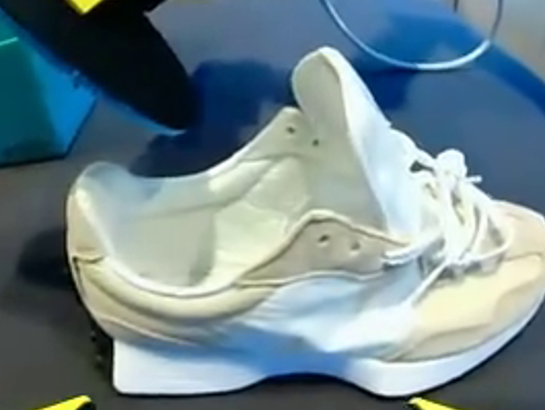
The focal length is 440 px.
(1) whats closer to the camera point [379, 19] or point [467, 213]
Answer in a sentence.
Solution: Point [467, 213] is closest.
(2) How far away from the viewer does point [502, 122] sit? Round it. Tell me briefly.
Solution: Maybe 18 inches.
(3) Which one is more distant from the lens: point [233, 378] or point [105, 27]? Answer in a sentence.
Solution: The more distant is point [233, 378].
